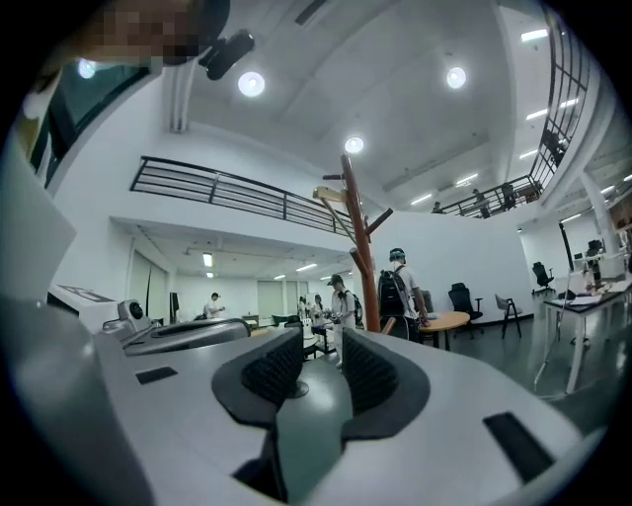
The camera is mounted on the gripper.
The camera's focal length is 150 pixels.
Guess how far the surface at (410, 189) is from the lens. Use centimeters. It's roughly 644.9 centimeters from the lens.
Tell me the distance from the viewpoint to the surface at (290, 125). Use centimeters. Estimated at 367.6 centimeters.
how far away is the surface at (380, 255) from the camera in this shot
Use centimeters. Depth: 470.0 centimeters.
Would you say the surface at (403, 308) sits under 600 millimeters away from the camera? No.
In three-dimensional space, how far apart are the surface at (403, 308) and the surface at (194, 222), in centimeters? They're about 332.5 centimeters apart.
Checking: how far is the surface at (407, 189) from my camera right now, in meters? Depth: 6.467 meters.
